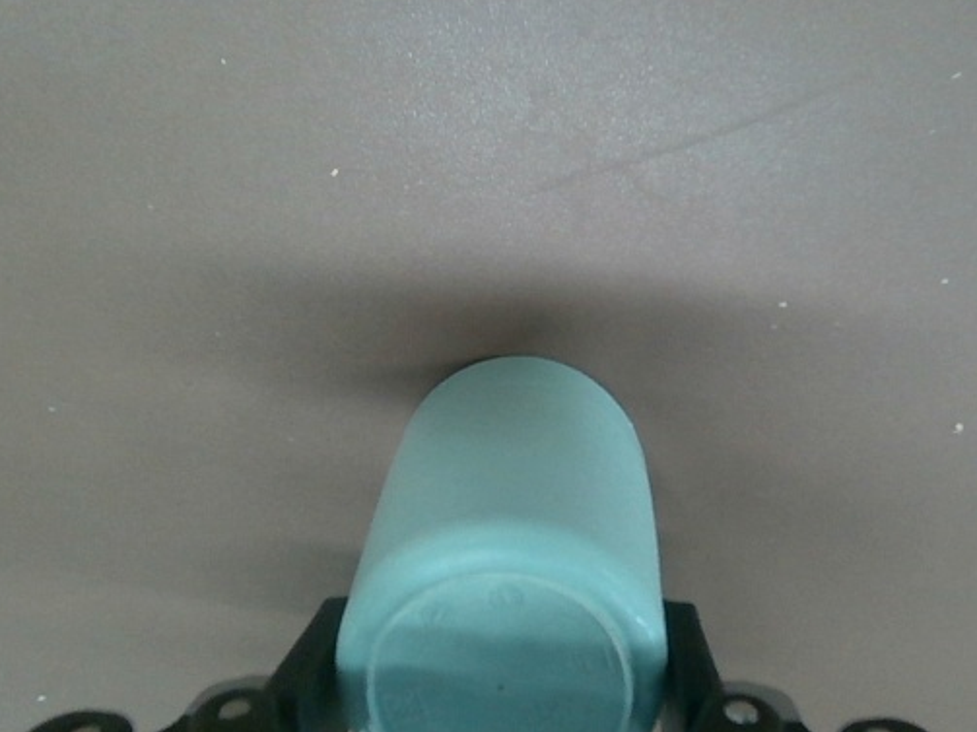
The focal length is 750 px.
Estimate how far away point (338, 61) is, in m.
0.182
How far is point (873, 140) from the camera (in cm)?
18.5
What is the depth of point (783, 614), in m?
0.210
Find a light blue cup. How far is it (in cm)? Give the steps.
Position in the image: (502, 659)
Edges: (366, 548), (664, 636)
Apparent size = √((664 − 366)² + (636 − 548)²) = 311 px
Real size ≈ 5.3 cm
Depth = focal length × real size / apparent size = 750 × 5.3 / 311 = 12.8 cm
